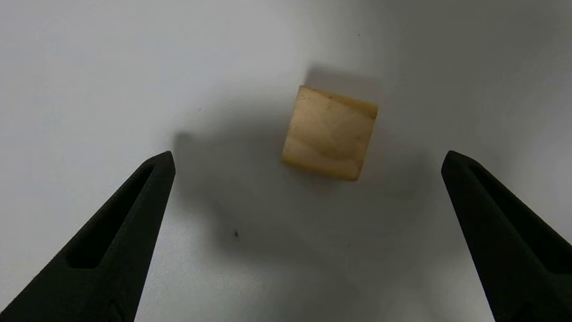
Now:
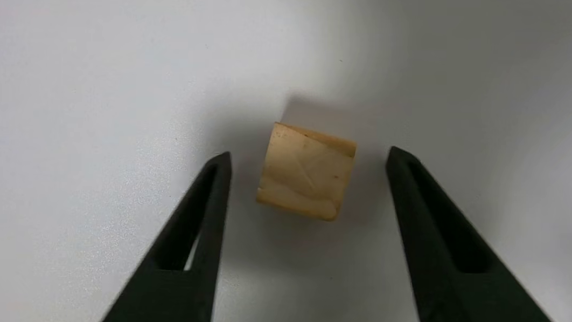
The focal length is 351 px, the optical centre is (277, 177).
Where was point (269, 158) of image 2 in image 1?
[294, 120]
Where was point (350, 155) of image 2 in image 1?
[372, 116]
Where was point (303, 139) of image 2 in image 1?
[327, 102]
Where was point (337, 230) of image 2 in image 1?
[356, 197]
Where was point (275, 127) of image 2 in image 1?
[300, 90]
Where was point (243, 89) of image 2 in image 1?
[264, 61]
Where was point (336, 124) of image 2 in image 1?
[354, 95]
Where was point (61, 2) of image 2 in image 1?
out of view
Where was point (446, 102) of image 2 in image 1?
[460, 72]
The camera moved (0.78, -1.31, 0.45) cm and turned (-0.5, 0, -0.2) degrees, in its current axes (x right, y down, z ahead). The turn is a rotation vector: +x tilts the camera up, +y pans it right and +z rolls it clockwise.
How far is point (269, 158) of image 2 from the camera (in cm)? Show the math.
In image 1: (294, 120)
Lens distortion: small
Corrected for the turn = (294, 120) rotated by (0.5, 0, 0.2) degrees = (294, 117)
Disparity in y = 117 - 158 = -41 px
Pixels from centre = 117 - 177 = -60 px
Depth = (focal length * move down - pixels from centre * move ahead) / disparity = (351 * (-1.31) - (-60) * 0.45) / (-41) = (-459.81 - (-27)) / (-41) = -432.81 / (-41) = 10.6 cm
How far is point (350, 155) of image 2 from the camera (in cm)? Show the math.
In image 1: (372, 116)
Lens distortion: small
Corrected for the turn = (372, 116) rotated by (0.5, 0, 0.2) degrees = (372, 113)
Disparity in y = 113 - 155 = -42 px
Pixels from centre = 113 - 177 = -64 px
Depth = (focal length * move down - pixels from centre * move ahead) / disparity = (351 * (-1.31) - (-64) * 0.45) / (-42) = (-459.81 - (-28.8)) / (-42) = -431.01 / (-42) = 10.3 cm
